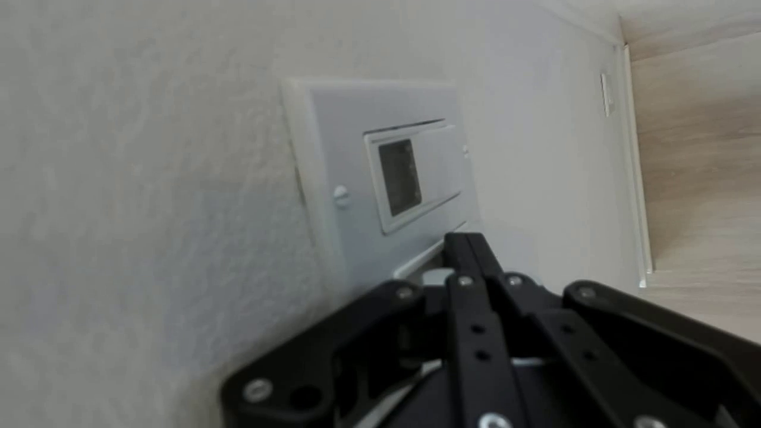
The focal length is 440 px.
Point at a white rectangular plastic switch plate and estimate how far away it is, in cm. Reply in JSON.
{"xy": [376, 128], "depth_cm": 14.0}
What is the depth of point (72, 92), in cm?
7.6
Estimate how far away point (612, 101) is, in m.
0.803
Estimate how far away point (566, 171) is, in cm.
43.5
